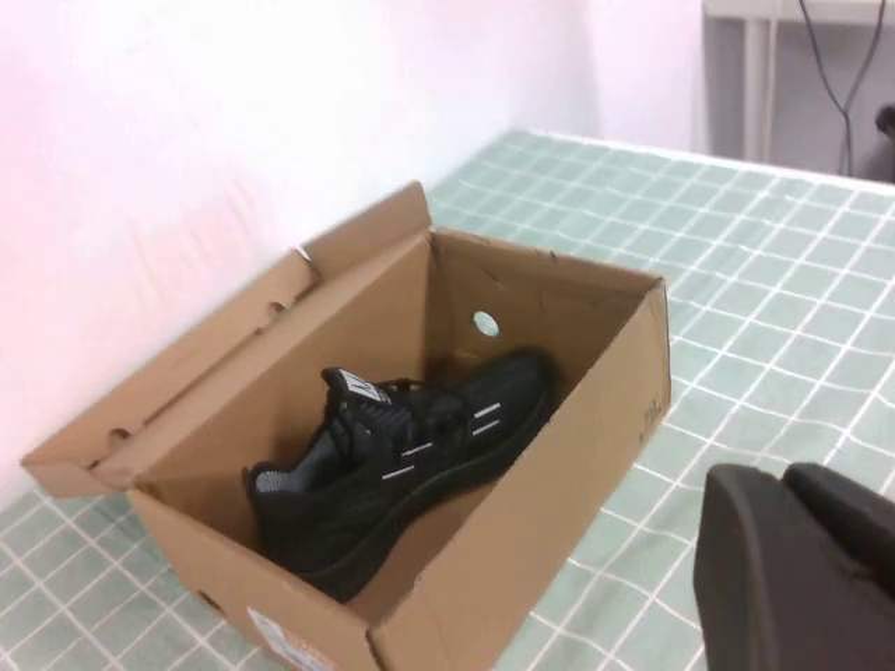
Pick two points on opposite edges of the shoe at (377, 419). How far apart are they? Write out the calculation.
Real size ≈ 12.5 cm
Edge pixels: (335, 368), (443, 498)
Size in the image = √((443 − 335)² + (498 − 368)²) = 169 px
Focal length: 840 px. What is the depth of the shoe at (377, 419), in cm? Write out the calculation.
Distance = focal length × real size ÷ size in the image = 840 × 12.5 ÷ 169 = 62.1 cm
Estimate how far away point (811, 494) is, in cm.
10.8
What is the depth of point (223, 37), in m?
0.749
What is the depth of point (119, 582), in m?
0.638
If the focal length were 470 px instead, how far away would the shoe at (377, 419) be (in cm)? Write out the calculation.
Distance = focal length × real size ÷ size in the image = 470 × 12.5 ÷ 169 = 34.8 cm
